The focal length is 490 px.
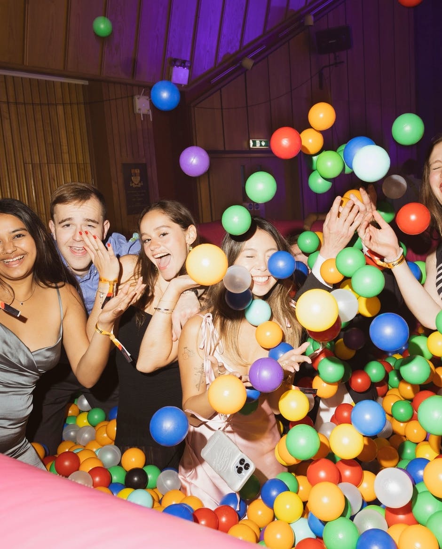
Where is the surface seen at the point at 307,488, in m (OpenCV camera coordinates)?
(0.31, 0.76, 1.74)

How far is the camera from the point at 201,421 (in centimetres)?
157

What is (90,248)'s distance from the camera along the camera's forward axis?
2.02 metres

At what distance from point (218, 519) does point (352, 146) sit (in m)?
1.30

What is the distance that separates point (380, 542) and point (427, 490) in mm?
371

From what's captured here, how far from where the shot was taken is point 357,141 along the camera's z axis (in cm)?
162

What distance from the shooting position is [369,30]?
7215mm

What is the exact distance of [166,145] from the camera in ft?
18.8

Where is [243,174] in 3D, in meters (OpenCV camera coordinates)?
(0.30, -1.31, 6.45)

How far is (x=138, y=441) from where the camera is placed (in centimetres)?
216

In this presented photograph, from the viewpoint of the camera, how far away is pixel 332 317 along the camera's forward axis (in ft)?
4.15

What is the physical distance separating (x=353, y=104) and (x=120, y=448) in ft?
20.9

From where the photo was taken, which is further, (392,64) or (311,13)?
(392,64)

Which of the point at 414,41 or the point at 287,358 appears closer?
the point at 287,358

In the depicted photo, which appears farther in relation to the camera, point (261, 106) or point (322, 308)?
point (261, 106)

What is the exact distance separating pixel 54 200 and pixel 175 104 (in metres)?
0.75

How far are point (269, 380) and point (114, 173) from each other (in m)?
4.32

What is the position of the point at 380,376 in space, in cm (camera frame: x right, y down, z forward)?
(69, 44, 211)

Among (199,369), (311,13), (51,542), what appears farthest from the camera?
(311,13)

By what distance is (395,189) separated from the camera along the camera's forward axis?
1750 millimetres

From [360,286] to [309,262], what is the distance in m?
0.67

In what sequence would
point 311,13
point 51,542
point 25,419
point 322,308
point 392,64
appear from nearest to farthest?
point 51,542, point 322,308, point 25,419, point 311,13, point 392,64

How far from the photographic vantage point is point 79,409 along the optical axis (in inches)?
114
